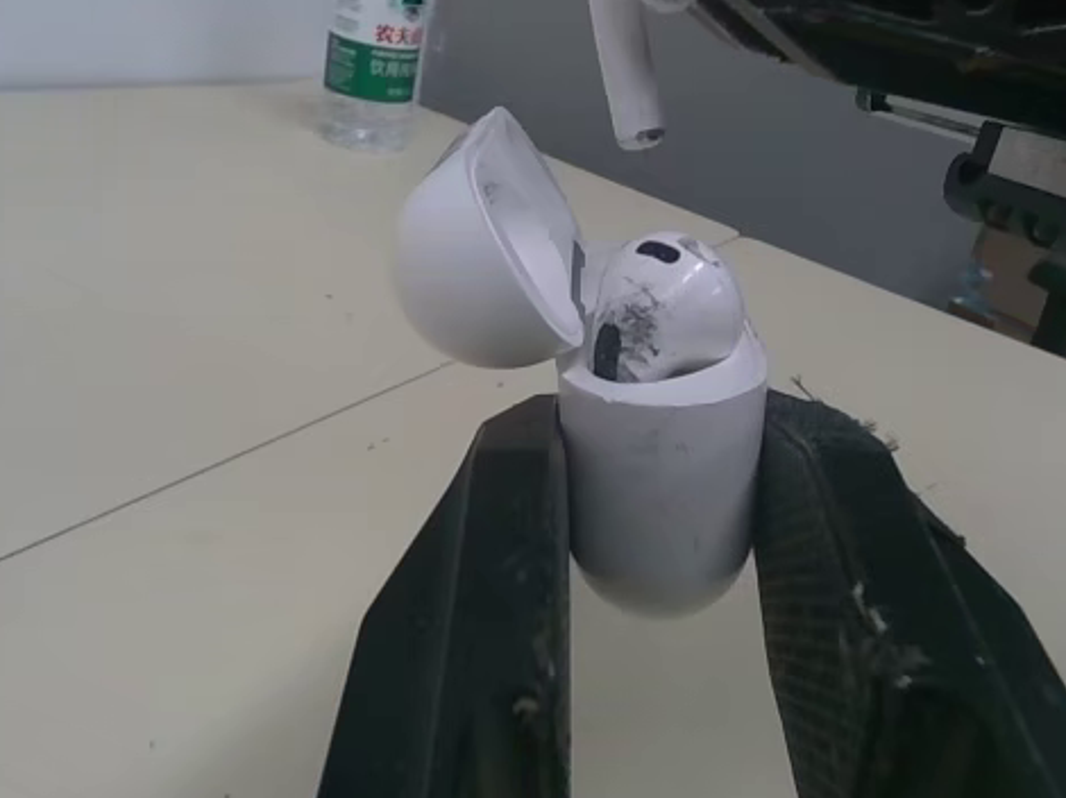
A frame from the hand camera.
The camera's distance to the white earbud seen at (667, 320) comes out to 8 cm.
